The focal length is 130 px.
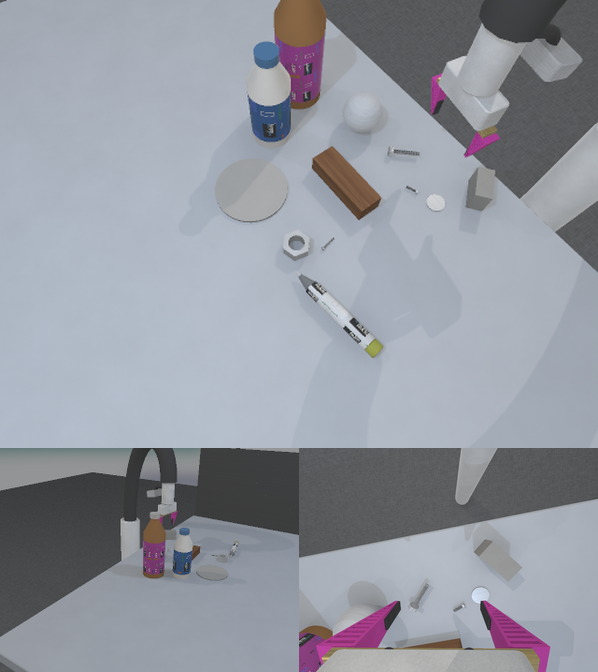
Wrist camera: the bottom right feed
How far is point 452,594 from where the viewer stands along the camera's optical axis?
192 millimetres

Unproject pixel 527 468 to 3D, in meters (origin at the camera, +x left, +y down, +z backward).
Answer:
(-0.486, -0.561, -0.804)

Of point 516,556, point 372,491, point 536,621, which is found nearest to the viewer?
point 516,556

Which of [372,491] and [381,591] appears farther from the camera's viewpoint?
[372,491]

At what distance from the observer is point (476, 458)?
0.320 meters

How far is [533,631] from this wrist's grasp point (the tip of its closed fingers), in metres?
0.181

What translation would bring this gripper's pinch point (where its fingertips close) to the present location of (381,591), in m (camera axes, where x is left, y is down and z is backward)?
(0.091, 0.007, -0.081)

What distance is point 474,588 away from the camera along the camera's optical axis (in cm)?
18.9

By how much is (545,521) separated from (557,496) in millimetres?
947

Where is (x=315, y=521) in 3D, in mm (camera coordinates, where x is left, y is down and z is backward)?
(907, -263, -892)

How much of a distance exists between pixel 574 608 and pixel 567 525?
123 millimetres

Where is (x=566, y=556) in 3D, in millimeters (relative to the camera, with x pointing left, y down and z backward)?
(-160, -4, -177)

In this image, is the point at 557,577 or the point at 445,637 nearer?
the point at 557,577

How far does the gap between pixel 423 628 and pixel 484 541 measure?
16.2cm

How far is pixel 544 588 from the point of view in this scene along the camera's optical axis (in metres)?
0.187

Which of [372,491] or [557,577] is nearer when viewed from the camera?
[557,577]

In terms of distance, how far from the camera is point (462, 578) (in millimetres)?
187

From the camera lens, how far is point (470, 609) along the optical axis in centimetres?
19.6

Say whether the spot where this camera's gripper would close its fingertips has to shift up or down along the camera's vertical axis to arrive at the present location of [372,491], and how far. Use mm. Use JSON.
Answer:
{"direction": "up", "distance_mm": 482}

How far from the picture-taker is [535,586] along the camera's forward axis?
0.613 ft

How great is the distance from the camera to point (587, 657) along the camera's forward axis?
211 millimetres

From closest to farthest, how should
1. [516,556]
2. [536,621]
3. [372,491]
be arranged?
[516,556] → [536,621] → [372,491]

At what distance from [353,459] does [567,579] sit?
1175 millimetres

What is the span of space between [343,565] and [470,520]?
31.34 inches

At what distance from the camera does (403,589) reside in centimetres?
19.2

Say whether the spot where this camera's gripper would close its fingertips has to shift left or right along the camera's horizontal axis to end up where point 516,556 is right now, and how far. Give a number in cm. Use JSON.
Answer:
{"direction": "right", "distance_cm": 9.9}

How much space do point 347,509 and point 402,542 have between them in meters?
0.976
